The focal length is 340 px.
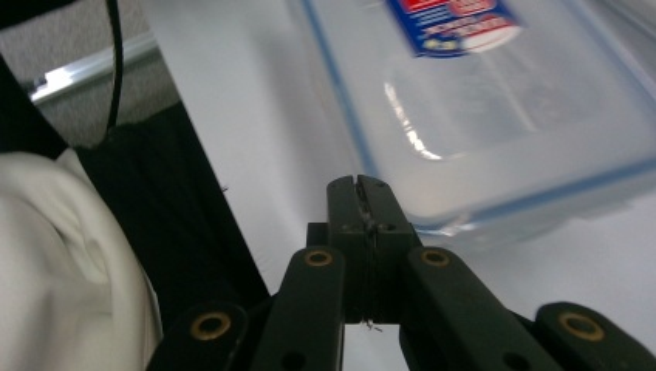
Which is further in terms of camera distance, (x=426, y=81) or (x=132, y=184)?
(x=132, y=184)

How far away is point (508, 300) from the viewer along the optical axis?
0.17 meters

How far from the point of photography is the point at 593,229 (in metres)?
0.18

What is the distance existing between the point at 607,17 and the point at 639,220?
0.15 m

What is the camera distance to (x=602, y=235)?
0.17 m

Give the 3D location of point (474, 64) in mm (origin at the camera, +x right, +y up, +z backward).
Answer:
(98, 82, -223)

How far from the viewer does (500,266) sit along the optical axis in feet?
0.57

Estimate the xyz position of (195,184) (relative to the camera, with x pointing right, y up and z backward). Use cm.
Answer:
(-11.8, 0.2, -30.1)

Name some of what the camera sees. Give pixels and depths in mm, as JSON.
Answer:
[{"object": "white sleeve", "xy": [62, 279], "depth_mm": 247}]

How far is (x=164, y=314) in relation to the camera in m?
0.26

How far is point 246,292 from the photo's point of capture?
27.1 cm

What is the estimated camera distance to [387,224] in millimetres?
85

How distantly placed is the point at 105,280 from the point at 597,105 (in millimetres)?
366

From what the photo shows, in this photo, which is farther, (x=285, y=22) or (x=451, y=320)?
(x=285, y=22)

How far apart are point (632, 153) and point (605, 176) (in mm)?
23

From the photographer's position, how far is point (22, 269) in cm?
23.0

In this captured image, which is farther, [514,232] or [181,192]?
[181,192]

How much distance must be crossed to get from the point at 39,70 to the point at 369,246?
1.24 metres
